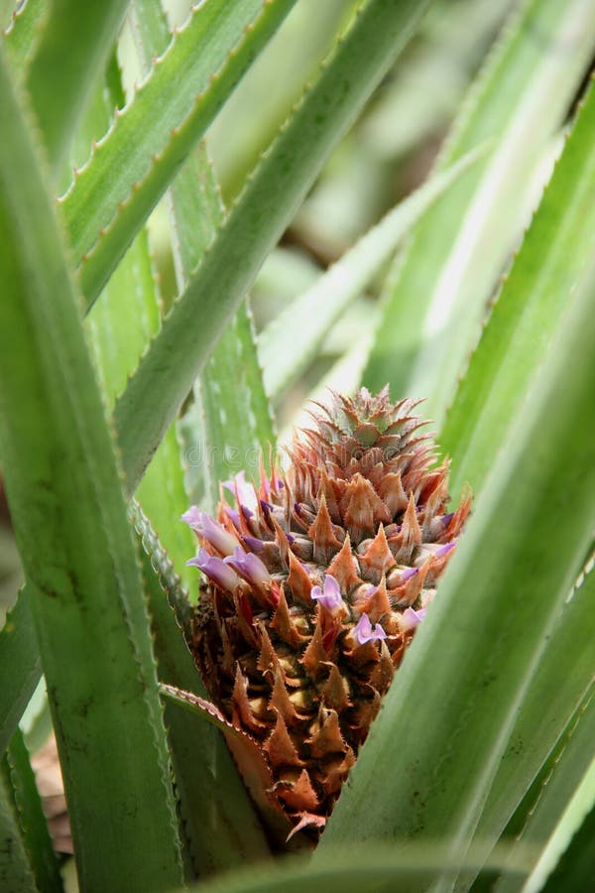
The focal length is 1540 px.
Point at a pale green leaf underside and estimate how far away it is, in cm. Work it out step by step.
Location: (343, 286)
Endpoints: (264, 373), (484, 147)
Apparent size = √((484 − 264)² + (373 − 147)²) = 315 px
Real size ≈ 12.0 cm
Depth = focal length × real size ÷ apparent size = 1540 × 12.0 ÷ 315 = 58.7 cm
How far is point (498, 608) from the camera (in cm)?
32.7
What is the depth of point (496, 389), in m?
0.506
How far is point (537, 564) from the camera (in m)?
0.323
